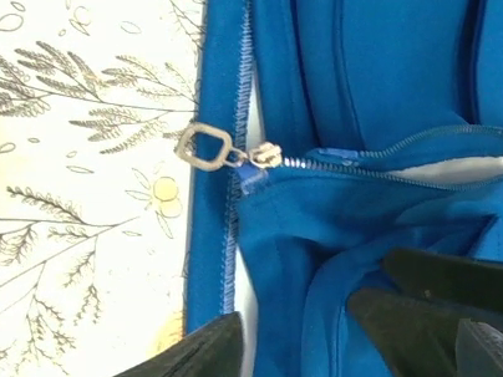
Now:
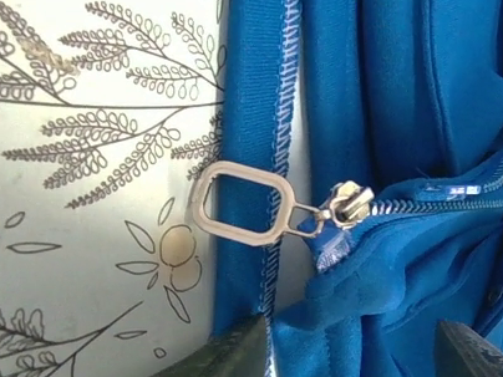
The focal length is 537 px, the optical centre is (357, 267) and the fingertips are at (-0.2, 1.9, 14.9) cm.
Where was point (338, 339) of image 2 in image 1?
[284, 254]
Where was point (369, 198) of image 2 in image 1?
[278, 152]
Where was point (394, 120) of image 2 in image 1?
[329, 126]
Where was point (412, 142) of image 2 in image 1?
[343, 141]
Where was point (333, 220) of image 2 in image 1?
[250, 160]
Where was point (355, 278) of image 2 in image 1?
[273, 203]
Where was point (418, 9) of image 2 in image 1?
[337, 54]
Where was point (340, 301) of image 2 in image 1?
[265, 219]
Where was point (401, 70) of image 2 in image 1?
[328, 93]
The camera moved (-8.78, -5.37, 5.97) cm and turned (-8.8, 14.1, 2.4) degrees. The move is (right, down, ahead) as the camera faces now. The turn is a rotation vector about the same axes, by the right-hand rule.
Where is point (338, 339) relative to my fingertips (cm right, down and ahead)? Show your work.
Match in image 1: (284, 254)
Lens distortion: small
Without the rotation = (284, 254) rotated by (8.8, -14.1, -2.4) degrees = (137, 173)
Parallax in x = 137 - 338 = -201 px
Pixels from centre = 137 - 357 = -220 px
Depth = (focal length × move right - pixels from centre × move ahead) / parallax = (537 × (-8.78) - (-220) × 5.97) / (-201) = (-4714.86 - (-1313.4)) / (-201) = -3401.46 / (-201) = 16.9 cm
Right of the camera = (x - centre x) × depth / focal length = (338 - 357) × 16.9 / 537 = -0.6 cm
Down from the camera = (y - centre y) × depth / focal length = (339 - 267) × 16.9 / 537 = 2.3 cm
Offset = (right, down, depth) - fingertips = (-0.6, 2.3, 16.9) - (-0.2, 1.9, 14.9) = (-0.4, 0.4, 2.0) cm
Would closing now pinch that exact spot? maybe
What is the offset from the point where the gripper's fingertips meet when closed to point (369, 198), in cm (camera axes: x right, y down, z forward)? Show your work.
Match in image 1: (278, 152)
Lens distortion: small
Without the rotation = (278, 152) rotated by (8.8, -14.1, -2.4) degrees = (120, 56)
Parallax in x = 120 - 369 = -249 px
Pixels from centre = 120 - 357 = -237 px
Depth = (focal length × move right - pixels from centre × move ahead) / parallax = (537 × (-8.78) - (-237) × 5.97) / (-249) = (-4714.86 - (-1414.89)) / (-249) = -3299.97 / (-249) = 13.3 cm
Right of the camera = (x - centre x) × depth / focal length = (369 - 357) × 13.3 / 537 = 0.3 cm
Down from the camera = (y - centre y) × depth / focal length = (198 - 267) × 13.3 / 537 = -1.7 cm
Offset = (right, down, depth) - fingertips = (0.3, -1.7, 13.3) - (-0.2, 1.9, 14.9) = (0.5, -3.6, -1.6) cm
Would closing now pinch that exact spot? no
